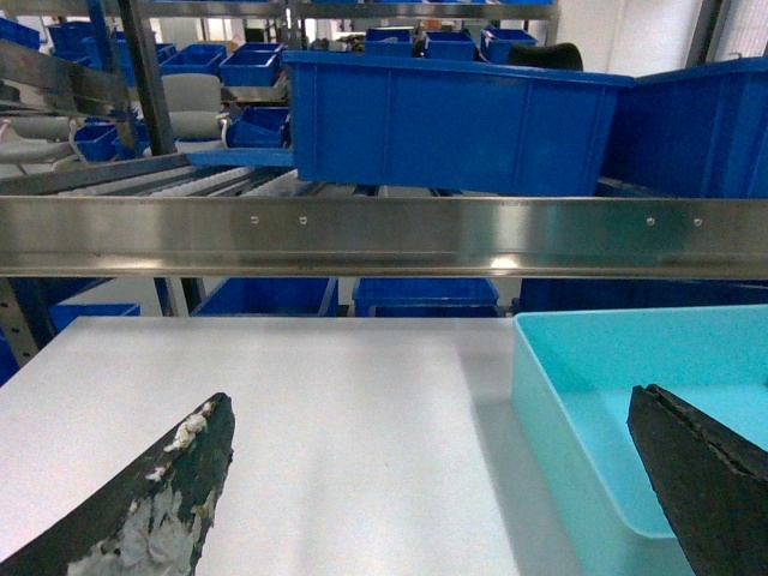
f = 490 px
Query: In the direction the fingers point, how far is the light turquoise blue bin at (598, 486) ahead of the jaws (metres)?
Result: 0.124
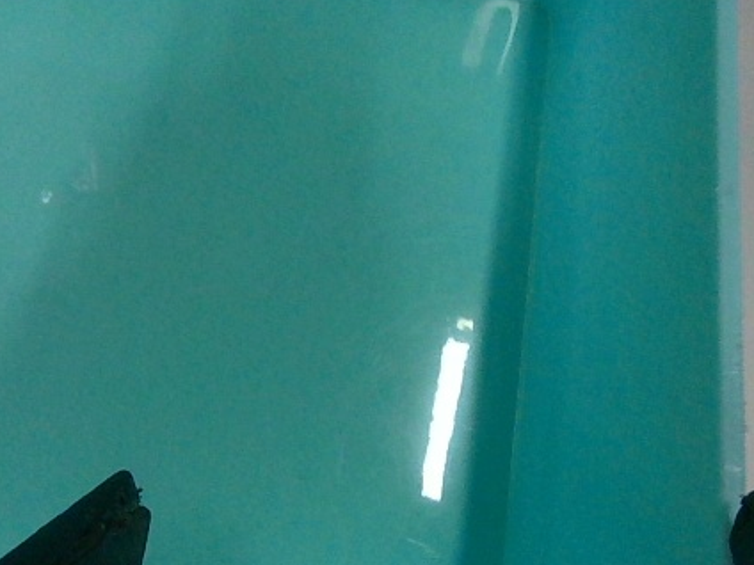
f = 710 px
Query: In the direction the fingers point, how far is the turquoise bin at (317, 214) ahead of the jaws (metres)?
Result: 0.142
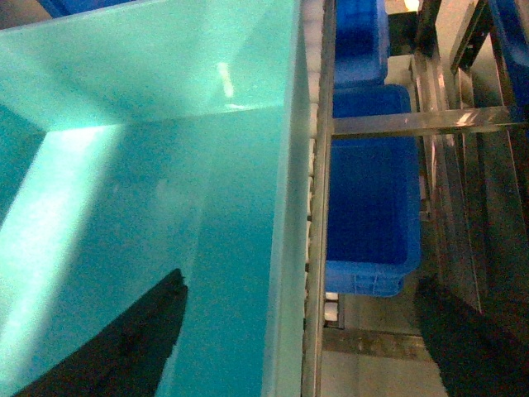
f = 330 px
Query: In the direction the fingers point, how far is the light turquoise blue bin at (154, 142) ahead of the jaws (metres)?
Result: 0.184
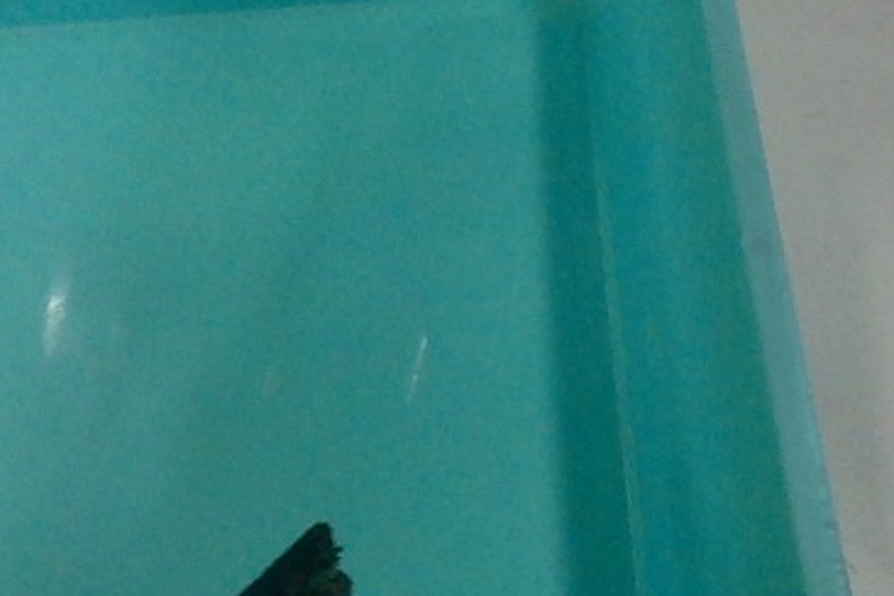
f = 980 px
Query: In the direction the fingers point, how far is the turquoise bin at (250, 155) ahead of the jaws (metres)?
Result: 0.131
